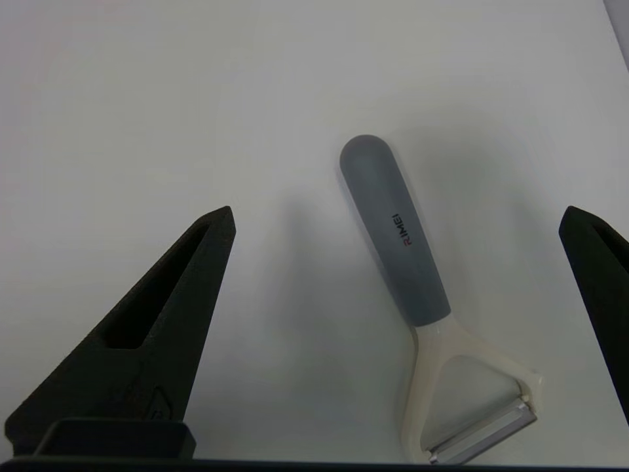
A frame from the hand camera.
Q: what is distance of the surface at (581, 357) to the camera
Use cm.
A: 24.6 centimeters
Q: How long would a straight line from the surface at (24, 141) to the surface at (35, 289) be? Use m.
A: 0.078 meters
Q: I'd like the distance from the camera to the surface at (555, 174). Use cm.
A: 26.7 centimeters
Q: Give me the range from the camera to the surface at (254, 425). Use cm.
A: 22.3 centimeters
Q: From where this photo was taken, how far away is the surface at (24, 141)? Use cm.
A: 23.8 centimeters
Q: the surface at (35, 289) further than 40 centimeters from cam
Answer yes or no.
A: no
